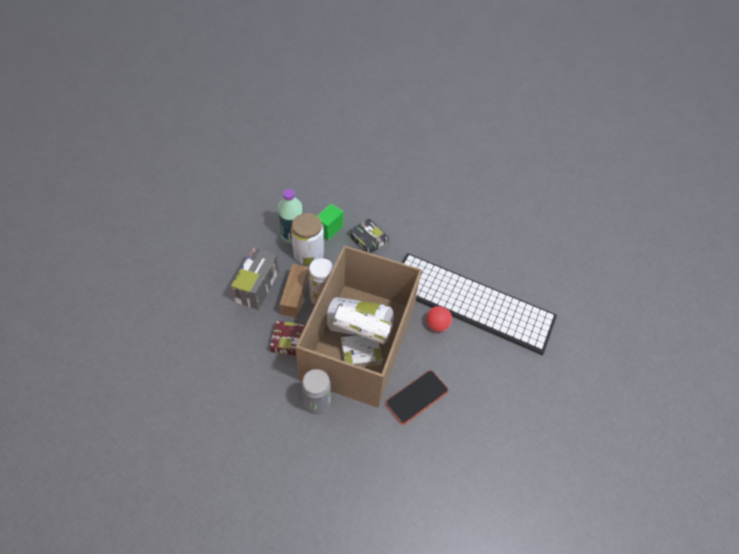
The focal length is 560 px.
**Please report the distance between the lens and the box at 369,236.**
1.59 m

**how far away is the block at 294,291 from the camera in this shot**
1.44 m

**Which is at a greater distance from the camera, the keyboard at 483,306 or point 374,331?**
the keyboard at 483,306

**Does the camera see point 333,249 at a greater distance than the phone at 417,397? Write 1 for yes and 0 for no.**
1

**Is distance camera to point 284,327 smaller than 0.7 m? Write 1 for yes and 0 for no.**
0

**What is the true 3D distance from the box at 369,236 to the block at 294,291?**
0.28 m

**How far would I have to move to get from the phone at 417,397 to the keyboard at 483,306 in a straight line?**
0.32 m

